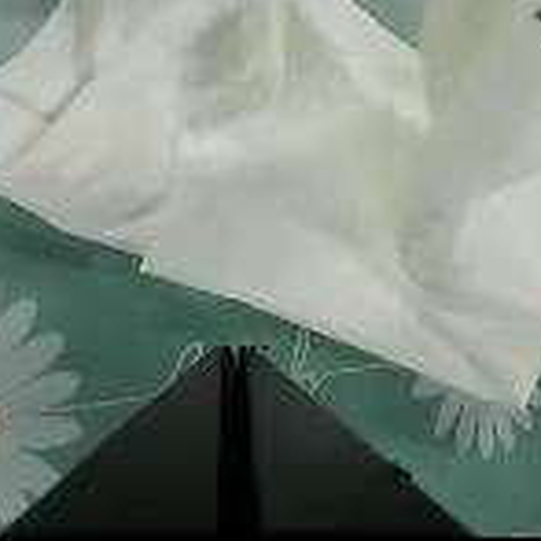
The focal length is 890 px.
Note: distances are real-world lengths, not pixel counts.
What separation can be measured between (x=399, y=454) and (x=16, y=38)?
0.940 ft

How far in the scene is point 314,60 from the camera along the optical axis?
438mm

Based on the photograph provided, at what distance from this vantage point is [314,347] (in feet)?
1.48

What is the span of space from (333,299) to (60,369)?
142 millimetres

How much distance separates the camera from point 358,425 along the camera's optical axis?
0.46 meters

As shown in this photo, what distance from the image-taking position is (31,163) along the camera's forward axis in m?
0.37

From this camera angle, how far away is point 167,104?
1.305 ft

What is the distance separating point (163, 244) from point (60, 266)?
0.05 m

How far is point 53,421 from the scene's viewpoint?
1.202 feet

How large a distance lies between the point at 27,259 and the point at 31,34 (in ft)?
0.32

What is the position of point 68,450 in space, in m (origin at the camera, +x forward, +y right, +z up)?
(0.369, -0.084, -0.075)

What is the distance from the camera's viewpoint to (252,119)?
41.8 cm

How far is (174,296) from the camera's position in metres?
0.41

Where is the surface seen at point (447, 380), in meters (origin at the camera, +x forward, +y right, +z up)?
(0.494, 0.097, -0.061)

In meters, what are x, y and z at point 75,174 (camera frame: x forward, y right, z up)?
(0.375, -0.083, 0.041)

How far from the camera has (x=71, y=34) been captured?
383 millimetres

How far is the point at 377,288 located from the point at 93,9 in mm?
197
